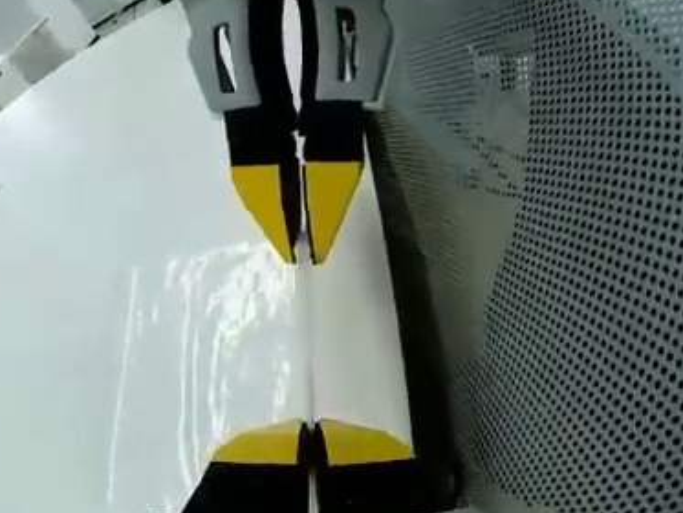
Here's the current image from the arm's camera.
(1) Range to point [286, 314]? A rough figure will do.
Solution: 213 mm
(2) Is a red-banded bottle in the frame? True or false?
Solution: False
